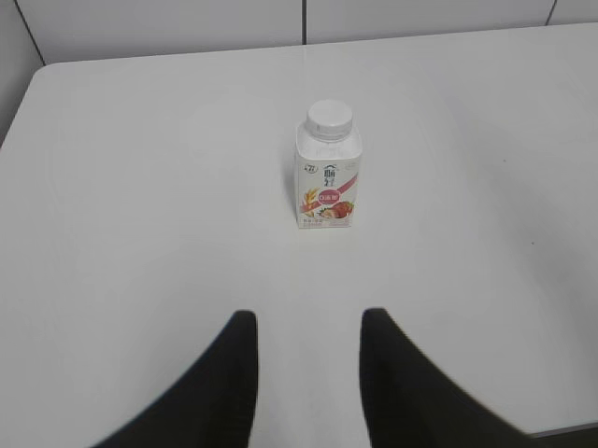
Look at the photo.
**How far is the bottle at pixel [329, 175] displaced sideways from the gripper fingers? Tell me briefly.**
It comes to 2.1 cm right.

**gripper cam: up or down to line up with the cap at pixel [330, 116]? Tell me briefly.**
Looks like up.

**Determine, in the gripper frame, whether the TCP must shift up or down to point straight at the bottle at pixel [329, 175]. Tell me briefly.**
Go down.

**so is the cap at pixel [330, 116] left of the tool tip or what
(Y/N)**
N.

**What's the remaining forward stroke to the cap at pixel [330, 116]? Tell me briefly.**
Estimated 27.0 cm.

